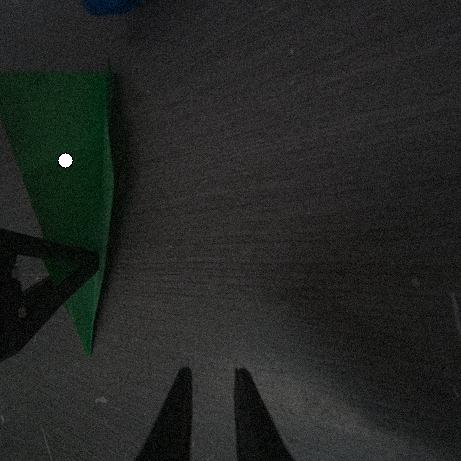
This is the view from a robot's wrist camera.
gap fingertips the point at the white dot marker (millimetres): 170
